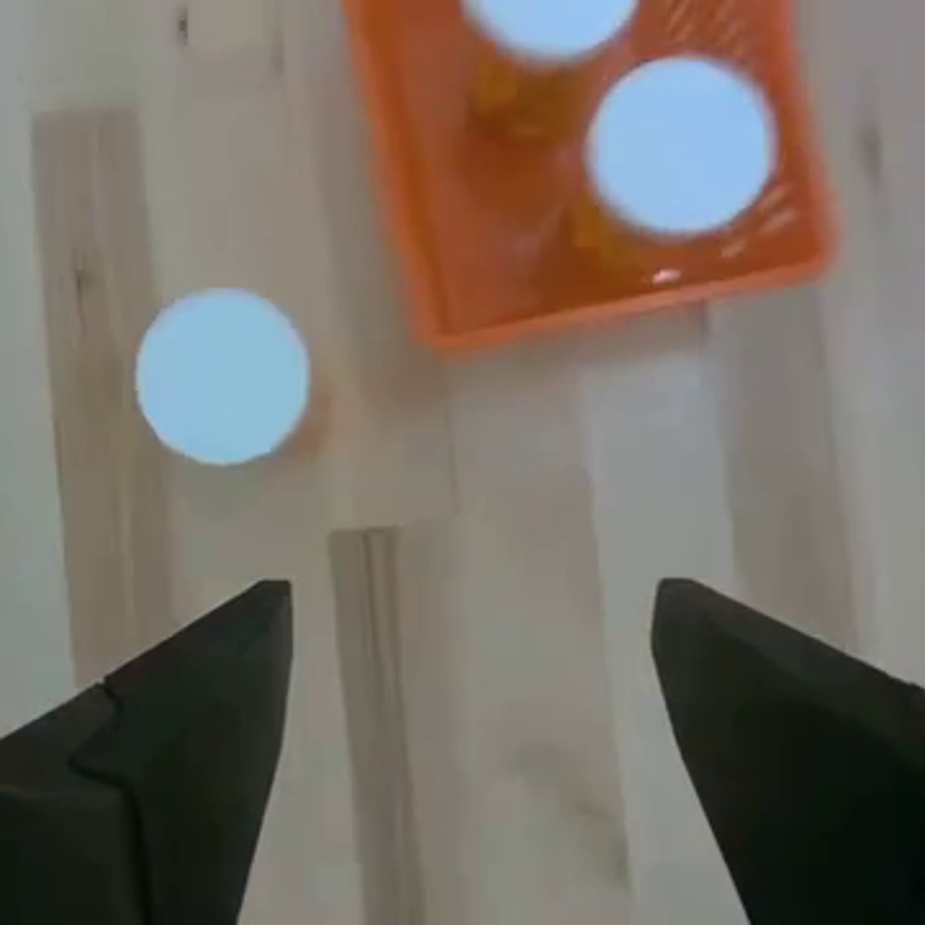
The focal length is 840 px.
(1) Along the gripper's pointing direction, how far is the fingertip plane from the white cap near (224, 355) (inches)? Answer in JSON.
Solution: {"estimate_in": 4}
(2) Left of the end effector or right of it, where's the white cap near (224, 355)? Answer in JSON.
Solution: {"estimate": "left"}
